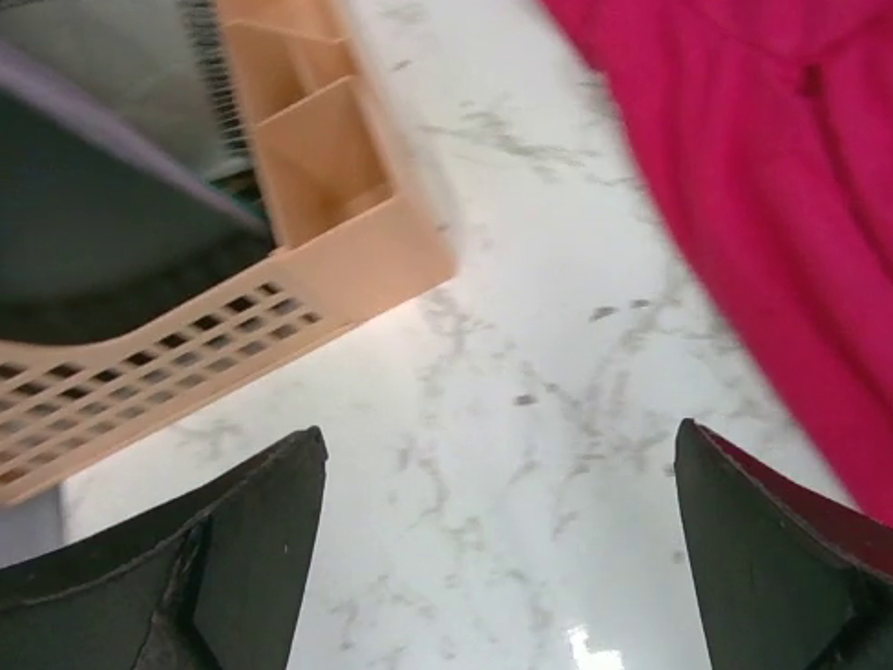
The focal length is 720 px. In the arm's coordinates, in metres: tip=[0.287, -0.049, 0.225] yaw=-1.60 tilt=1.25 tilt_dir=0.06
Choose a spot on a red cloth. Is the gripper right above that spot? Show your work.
Red cloth: at (857, 161)
Where the gripper would land: (622, 544)
Offset right in the image ≈ 0.128 m
Offset up in the image ≈ 0.175 m
Image right, in the arm's axes = (cos(yaw), sin(yaw)) = (cos(-1.60), sin(-1.60)) = (-0.029, -1.000)
Image up, in the arm's axes = (-sin(yaw), cos(yaw)) = (1.000, -0.029)
Move = offset right × image right + offset up × image up = 0.128 × (-0.029, -1.000) + 0.175 × (1.000, -0.029) = (0.171, -0.133) m
New position = tip + move = (0.287, -0.049) + (0.171, -0.133) = (0.458, -0.182) m
Length of the move = √(0.171² + (-0.133)²) = 0.217 m
Lined up (within 0.02 m)? 0.217 ≥ 0.02, so no
